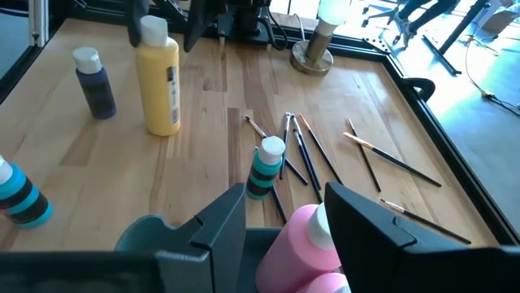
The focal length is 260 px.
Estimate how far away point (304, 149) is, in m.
0.428
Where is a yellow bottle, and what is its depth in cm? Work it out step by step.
Location: (158, 49)
Opposite edges: (138, 76), (178, 75)
Apparent size = √((178 − 138)² + (76 − 75)²) = 40 px
True size ≈ 4.5 cm
Distance from the camera = focal length × true size / apparent size = 260 × 4.5 / 40 = 29.2 cm
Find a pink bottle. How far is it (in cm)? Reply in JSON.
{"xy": [301, 257], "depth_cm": 18.0}
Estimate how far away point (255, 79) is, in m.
0.524
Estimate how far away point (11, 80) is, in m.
0.395
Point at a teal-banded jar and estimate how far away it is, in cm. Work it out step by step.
Location: (266, 165)
Opposite edges: (252, 164), (278, 171)
Apparent size = √((278 − 252)² + (171 − 164)²) = 27 px
True size ≈ 3.1 cm
Distance from the camera = focal length × true size / apparent size = 260 × 3.1 / 27 = 29.9 cm
